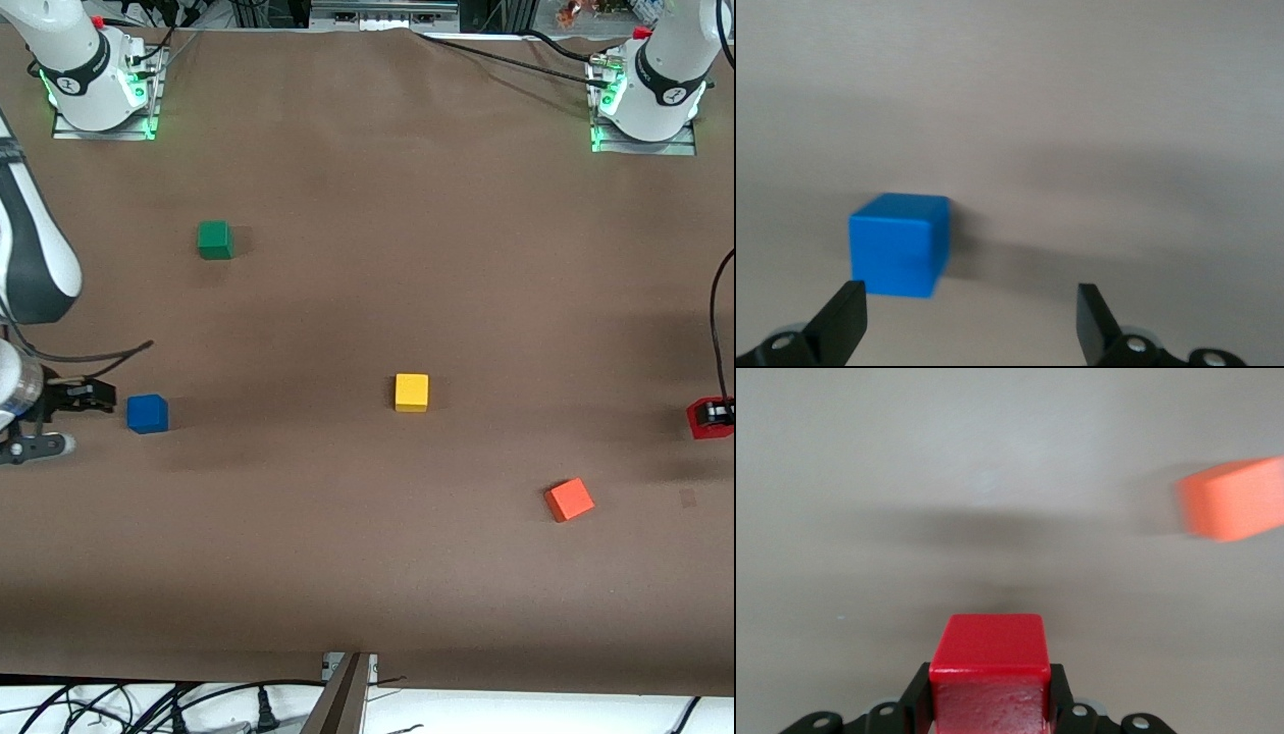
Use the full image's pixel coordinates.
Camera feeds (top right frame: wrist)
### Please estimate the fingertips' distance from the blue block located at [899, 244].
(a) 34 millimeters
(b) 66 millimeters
(b) 66 millimeters

